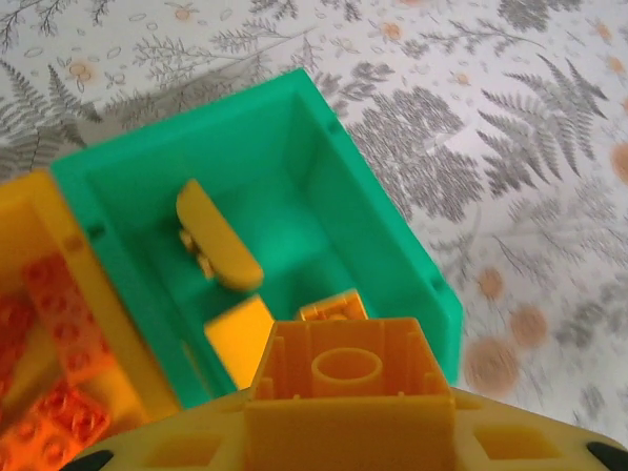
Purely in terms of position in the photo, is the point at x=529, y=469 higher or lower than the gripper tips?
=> Lower.
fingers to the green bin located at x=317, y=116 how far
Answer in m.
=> 0.14 metres.
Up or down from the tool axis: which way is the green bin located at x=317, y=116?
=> Up.
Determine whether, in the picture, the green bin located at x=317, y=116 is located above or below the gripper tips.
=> Above.
